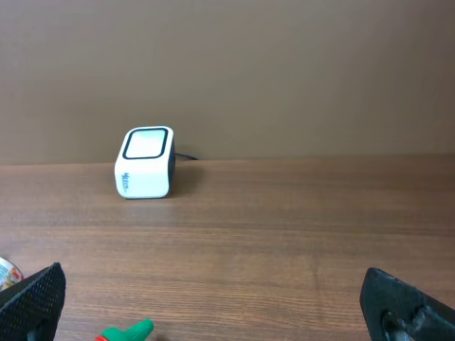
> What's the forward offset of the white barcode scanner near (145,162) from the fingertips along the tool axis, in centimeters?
38.6 centimeters
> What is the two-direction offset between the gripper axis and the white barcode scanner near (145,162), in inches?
4.4 inches left, then 5.0 inches down
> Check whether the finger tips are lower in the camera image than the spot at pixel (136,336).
no
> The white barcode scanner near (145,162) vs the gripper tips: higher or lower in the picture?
higher
